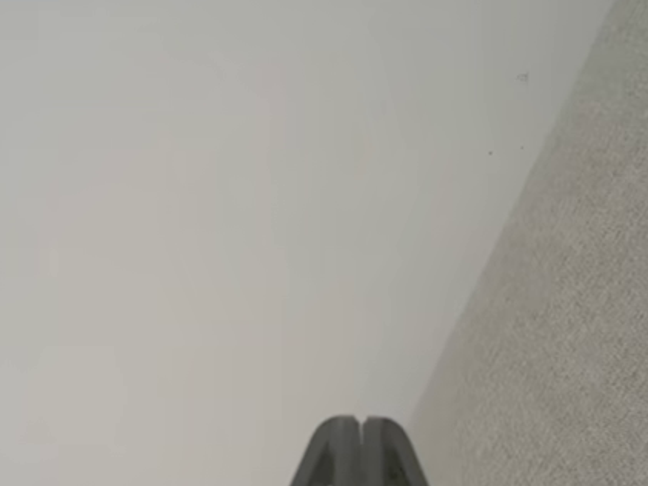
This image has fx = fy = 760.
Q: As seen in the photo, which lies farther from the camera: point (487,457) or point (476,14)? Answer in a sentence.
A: Point (476,14) is farther.
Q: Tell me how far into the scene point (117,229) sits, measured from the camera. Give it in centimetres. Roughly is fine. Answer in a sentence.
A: The camera is 60 centimeters from point (117,229).
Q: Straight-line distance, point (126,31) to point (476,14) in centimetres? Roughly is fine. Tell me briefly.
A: About 25 centimeters apart.
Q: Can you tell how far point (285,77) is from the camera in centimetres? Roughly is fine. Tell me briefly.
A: Somewhere near 58 centimeters.
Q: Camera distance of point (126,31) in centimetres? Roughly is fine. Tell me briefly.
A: Close to 55 centimeters.
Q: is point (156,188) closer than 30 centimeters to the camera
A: no
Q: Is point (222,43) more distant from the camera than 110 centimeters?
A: no
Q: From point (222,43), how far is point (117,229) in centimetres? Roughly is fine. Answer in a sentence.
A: My estimate is 16 centimeters.
